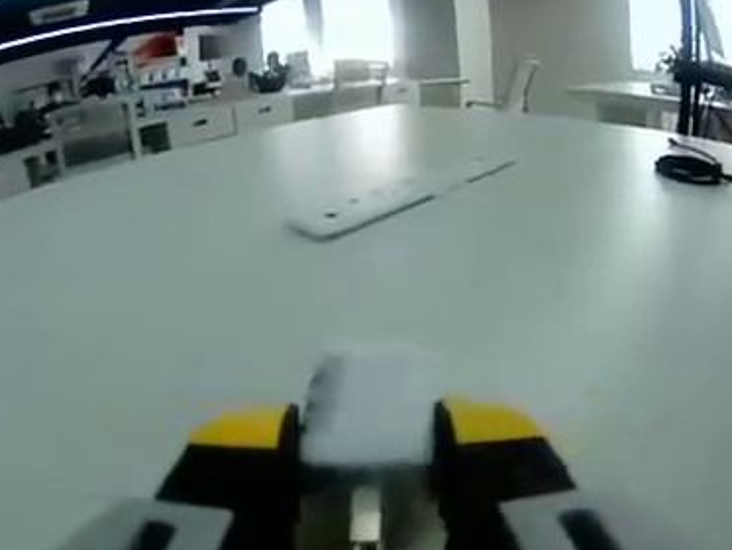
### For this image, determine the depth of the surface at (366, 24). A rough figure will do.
approx. 524 centimeters

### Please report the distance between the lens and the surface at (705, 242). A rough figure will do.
approx. 23 centimeters

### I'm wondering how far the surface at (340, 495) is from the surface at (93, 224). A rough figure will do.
approx. 40 centimeters

